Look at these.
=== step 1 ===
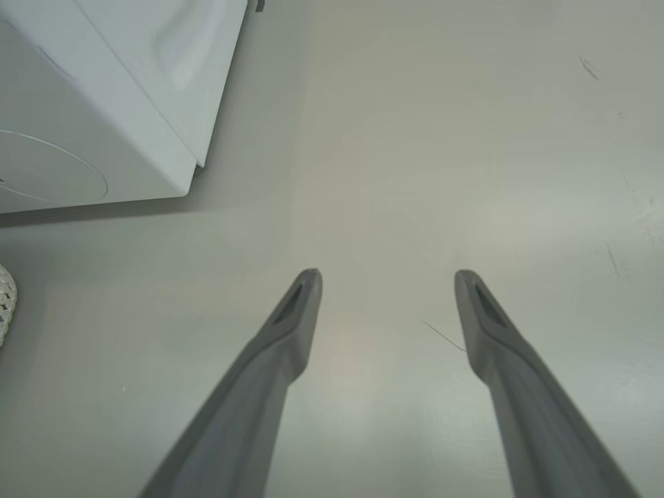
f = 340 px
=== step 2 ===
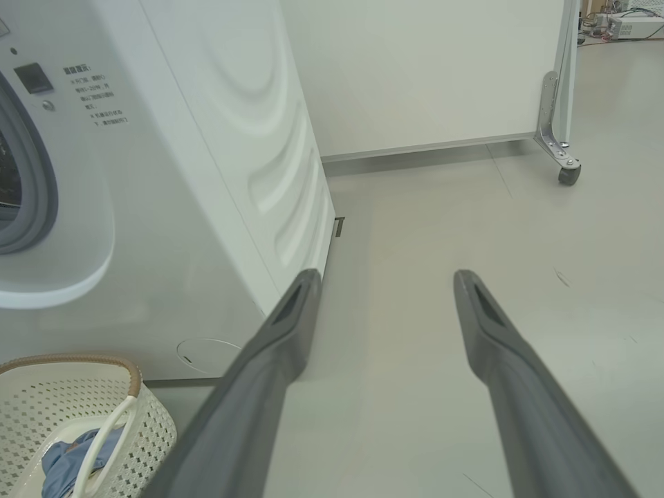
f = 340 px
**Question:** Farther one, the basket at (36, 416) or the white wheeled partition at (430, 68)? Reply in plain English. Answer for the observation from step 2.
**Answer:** The white wheeled partition is deeper.

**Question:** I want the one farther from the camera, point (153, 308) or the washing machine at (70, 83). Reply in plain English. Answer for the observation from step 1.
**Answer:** Looks like point (153, 308).

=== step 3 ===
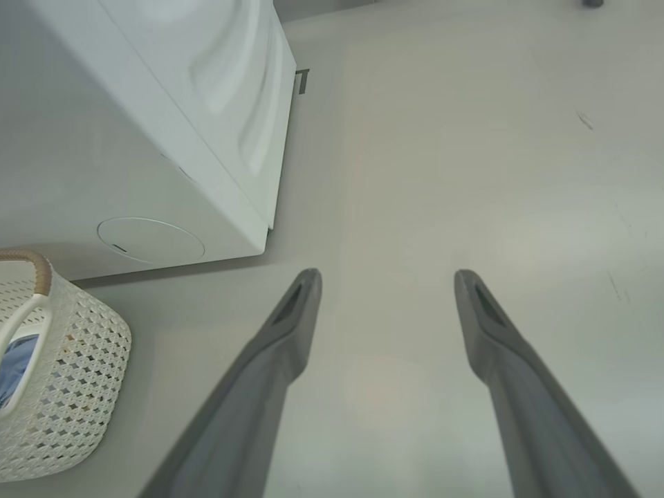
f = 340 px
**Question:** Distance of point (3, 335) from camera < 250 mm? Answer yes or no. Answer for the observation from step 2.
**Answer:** no

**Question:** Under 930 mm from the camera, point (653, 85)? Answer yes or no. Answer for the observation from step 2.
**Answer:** no

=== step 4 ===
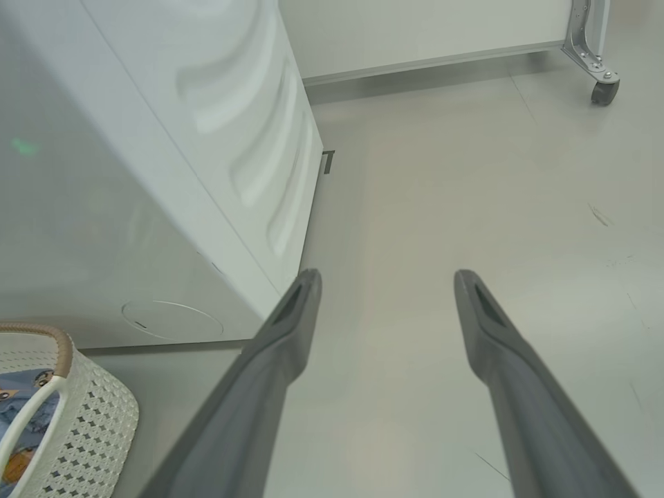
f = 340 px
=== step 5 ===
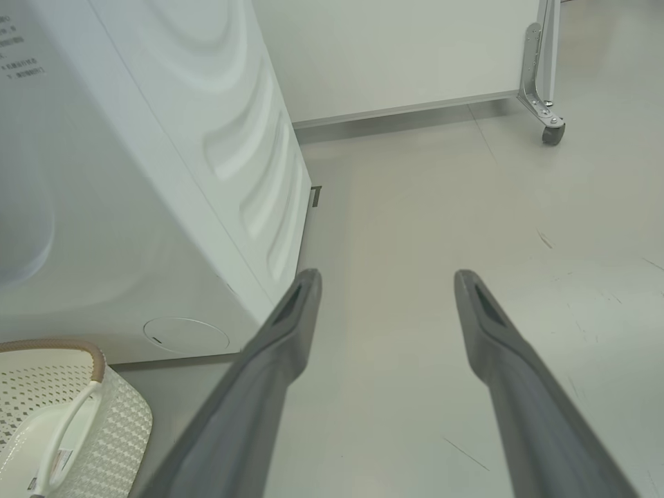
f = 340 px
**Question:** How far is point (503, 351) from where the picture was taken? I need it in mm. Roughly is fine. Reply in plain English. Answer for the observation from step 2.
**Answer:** Roughly 76 mm from the viewpoint.

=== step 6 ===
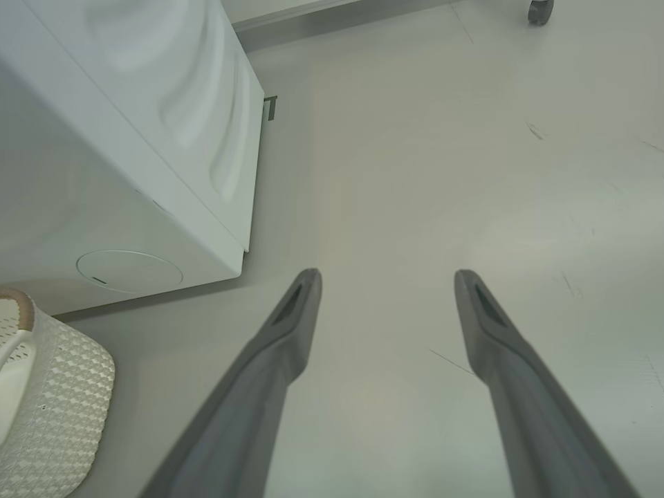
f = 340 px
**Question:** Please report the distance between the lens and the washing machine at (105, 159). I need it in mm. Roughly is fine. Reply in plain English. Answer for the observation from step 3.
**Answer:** Approximately 330 mm.

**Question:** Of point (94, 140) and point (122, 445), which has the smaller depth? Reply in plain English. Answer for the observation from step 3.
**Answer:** Looks like point (94, 140).

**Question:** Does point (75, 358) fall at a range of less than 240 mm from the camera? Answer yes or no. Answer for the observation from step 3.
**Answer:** no

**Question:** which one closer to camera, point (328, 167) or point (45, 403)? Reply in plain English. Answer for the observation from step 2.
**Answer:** Point (45, 403) sits closer.

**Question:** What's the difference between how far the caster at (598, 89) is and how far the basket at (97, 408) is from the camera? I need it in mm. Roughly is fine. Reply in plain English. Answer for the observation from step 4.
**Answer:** My estimate is 302 mm.

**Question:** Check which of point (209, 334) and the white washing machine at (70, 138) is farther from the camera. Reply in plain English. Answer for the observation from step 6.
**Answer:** Point (209, 334) is farther.

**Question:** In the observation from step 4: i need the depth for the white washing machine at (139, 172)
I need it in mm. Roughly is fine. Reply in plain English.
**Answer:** It's roughly 270 mm from the lens.

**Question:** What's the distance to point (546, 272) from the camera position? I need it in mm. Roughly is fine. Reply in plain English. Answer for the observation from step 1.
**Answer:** 293 mm, roughly.

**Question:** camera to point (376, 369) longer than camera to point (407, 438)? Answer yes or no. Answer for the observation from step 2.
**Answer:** yes

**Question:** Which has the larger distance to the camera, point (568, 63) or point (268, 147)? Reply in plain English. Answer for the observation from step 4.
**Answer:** Point (568, 63) is the farther one.

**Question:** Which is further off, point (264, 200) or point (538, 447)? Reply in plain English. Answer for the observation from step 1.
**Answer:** My answer is point (264, 200).

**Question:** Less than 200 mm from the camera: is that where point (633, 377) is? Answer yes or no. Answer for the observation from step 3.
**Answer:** no

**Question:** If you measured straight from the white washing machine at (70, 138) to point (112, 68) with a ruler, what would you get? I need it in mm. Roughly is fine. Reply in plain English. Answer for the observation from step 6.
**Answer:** Best guess: 86 mm.

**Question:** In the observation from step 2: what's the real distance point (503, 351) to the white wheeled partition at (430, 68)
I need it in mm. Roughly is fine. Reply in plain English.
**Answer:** About 1034 mm apart.

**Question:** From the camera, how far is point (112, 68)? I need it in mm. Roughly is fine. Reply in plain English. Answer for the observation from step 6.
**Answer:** Its depth is about 337 mm.

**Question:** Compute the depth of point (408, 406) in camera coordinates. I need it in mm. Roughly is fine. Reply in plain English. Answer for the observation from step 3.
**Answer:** Depth: 334 mm.

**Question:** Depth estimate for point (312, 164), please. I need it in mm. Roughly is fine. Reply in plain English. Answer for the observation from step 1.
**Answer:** Approximately 418 mm.

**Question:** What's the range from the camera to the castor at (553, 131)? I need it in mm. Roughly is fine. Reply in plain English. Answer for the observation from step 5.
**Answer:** Its depth is about 815 mm.

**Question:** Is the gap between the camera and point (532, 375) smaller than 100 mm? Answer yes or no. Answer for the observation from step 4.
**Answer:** yes

